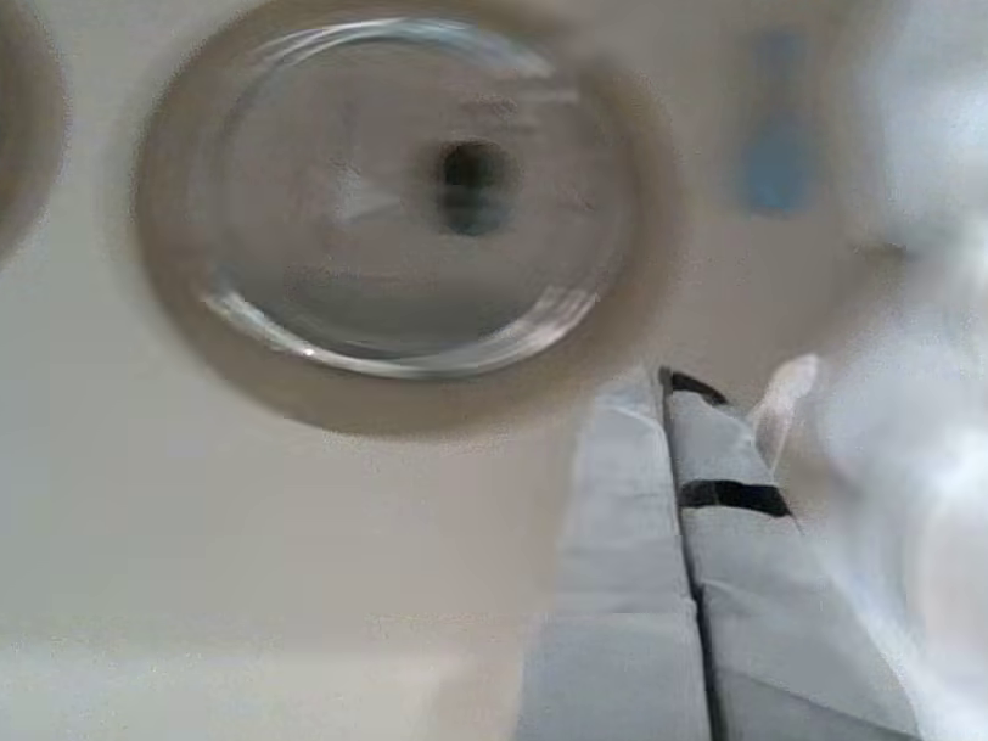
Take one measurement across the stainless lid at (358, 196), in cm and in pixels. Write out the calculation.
Physical size ≈ 27.1 cm
Edges: (165, 203), (636, 186)
Apparent size = √((636 - 165)² + (203 - 186)²) = 471 px
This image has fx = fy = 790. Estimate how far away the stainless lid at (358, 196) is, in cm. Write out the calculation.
Depth = focal length × physical size / apparent size = 790 × 27.1 / 471 = 45.5 cm
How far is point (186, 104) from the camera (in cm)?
45.0
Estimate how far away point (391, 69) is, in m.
0.480
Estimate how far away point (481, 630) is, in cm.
38.6
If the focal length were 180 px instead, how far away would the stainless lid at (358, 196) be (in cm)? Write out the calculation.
Depth = focal length × physical size / apparent size = 180 × 27.1 / 471 = 10.4 cm
